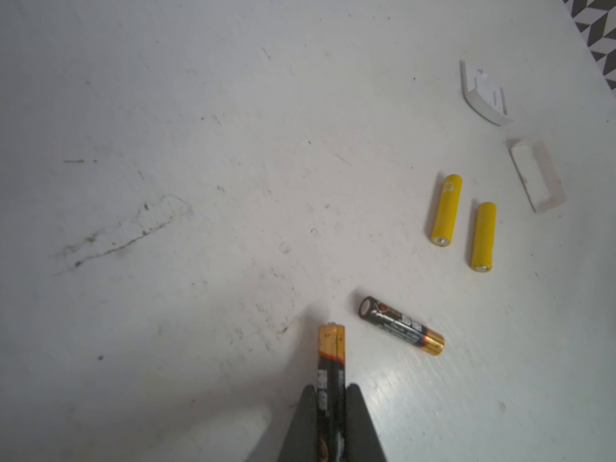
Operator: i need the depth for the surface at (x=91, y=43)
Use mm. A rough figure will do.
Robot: 107 millimeters
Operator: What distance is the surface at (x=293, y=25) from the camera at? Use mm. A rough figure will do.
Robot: 153 millimeters
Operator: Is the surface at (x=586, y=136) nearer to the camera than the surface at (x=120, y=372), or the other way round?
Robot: the surface at (x=120, y=372)
